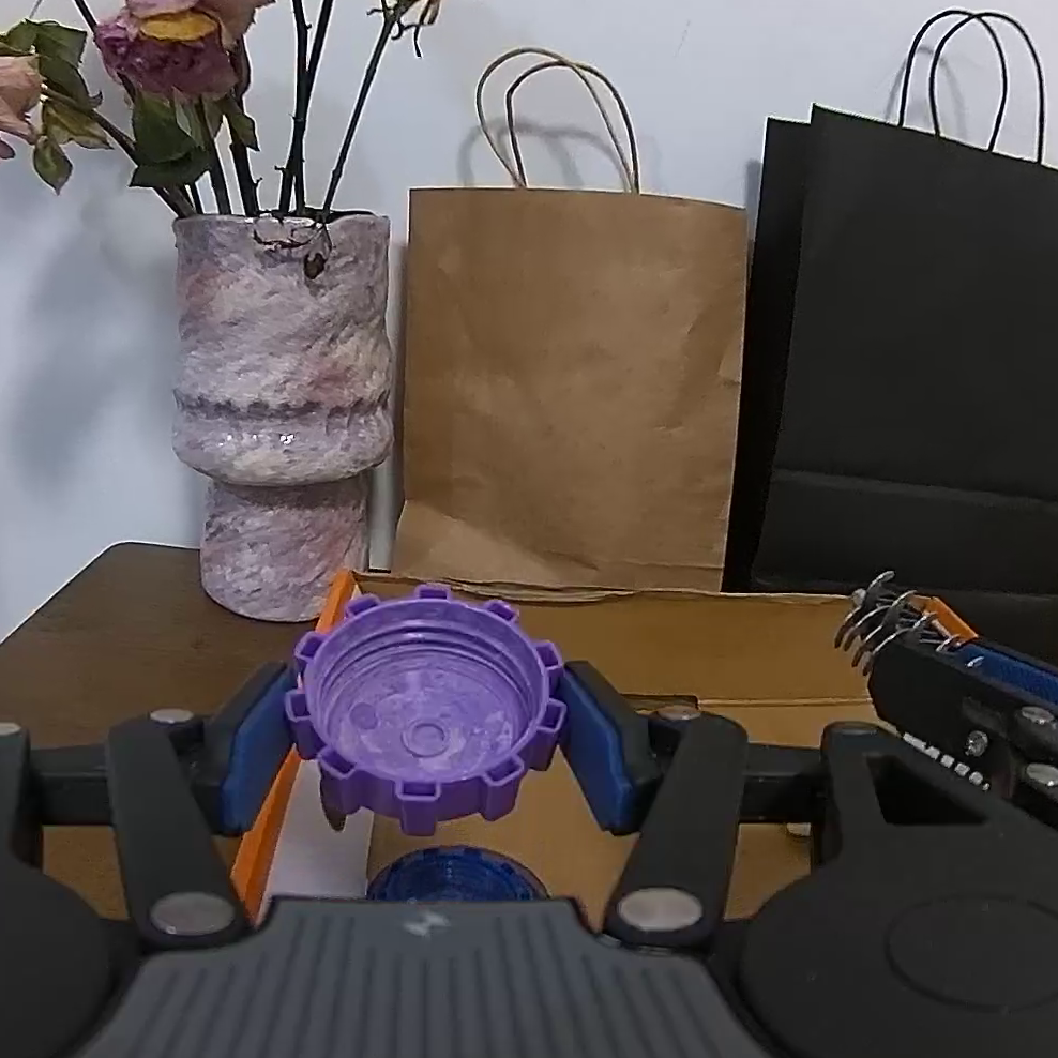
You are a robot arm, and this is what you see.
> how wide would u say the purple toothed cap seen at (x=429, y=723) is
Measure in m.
0.048 m
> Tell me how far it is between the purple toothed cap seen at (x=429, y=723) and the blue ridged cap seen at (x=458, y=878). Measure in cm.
14.8 cm
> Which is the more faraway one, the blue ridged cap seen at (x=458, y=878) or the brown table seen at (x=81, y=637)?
the brown table
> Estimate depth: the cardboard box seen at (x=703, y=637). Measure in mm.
404 mm
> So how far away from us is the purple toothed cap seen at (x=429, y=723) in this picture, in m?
0.146 m
